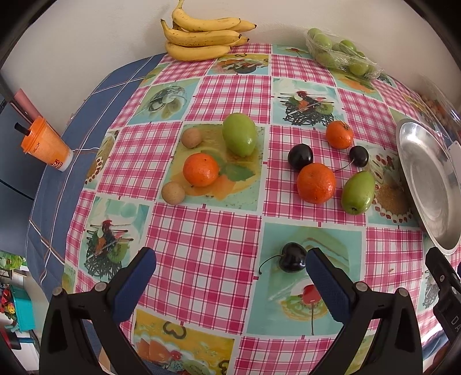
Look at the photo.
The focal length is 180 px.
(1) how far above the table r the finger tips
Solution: 1.6 inches
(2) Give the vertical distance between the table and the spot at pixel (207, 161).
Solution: 1.0 inches
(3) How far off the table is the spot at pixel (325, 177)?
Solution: 1.3 inches
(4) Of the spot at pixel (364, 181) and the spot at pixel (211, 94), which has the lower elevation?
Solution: the spot at pixel (211, 94)
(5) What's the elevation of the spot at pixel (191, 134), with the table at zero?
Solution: 0.8 inches
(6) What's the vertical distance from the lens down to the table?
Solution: 6.8 inches
